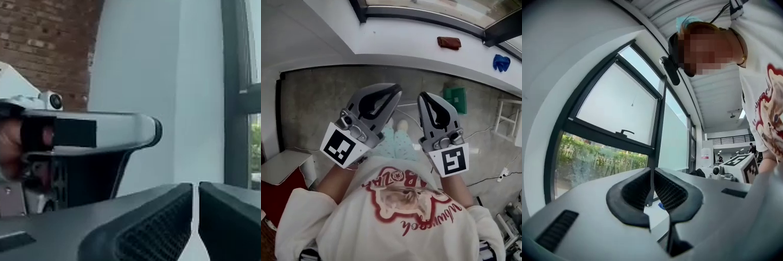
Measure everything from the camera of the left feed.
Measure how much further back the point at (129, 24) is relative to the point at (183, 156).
311 millimeters
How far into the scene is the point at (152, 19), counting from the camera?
627 millimeters
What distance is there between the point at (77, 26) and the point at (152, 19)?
1040 millimeters
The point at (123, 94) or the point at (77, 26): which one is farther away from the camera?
the point at (77, 26)
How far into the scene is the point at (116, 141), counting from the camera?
138 millimeters
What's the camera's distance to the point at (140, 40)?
707 millimeters
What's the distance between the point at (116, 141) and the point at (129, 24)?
878 millimeters
